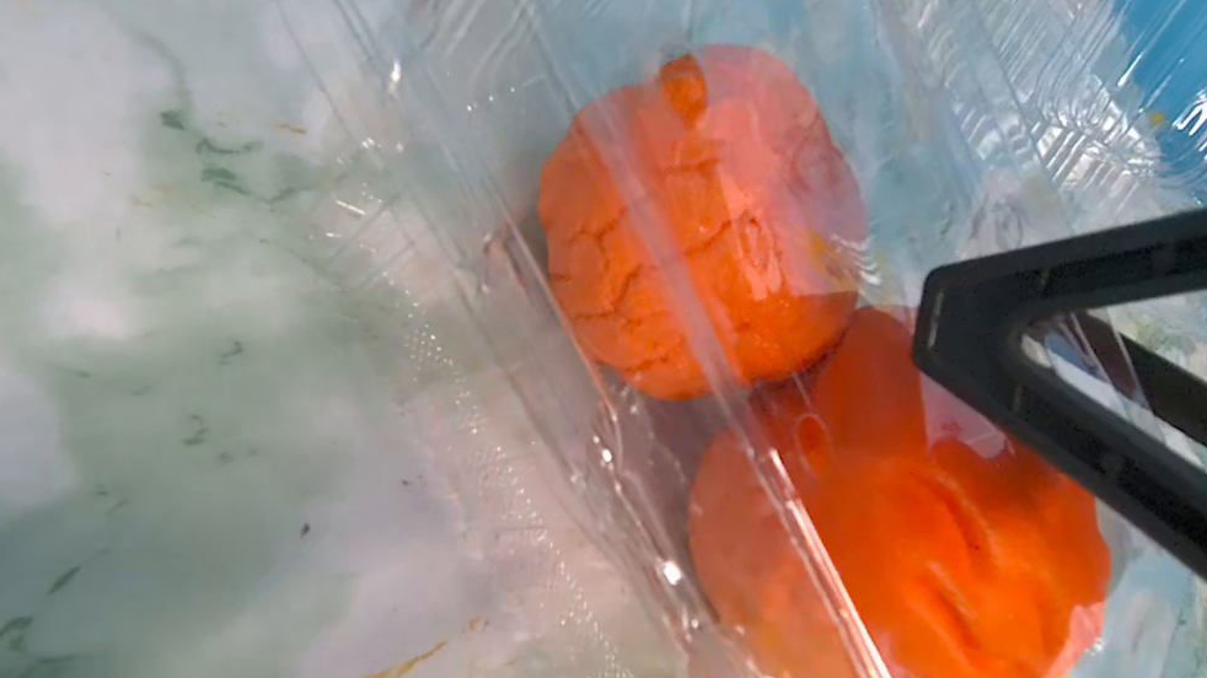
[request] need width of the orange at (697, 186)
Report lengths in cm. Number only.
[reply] 6.3
